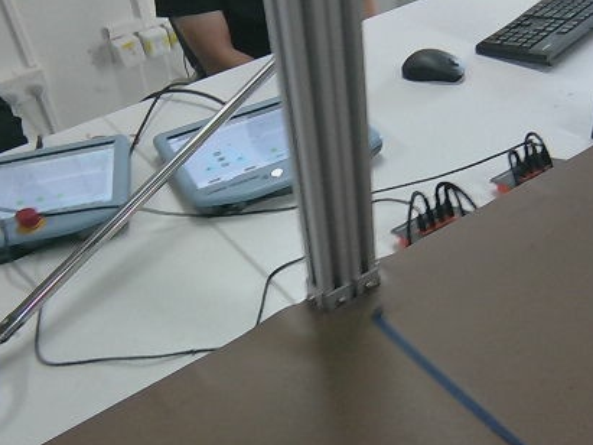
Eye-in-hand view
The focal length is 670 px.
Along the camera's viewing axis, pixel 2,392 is 0.727 m out.
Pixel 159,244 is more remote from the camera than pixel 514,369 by 0.358 m.
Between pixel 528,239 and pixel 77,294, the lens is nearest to pixel 528,239.
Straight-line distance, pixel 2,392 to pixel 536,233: 0.592 m.
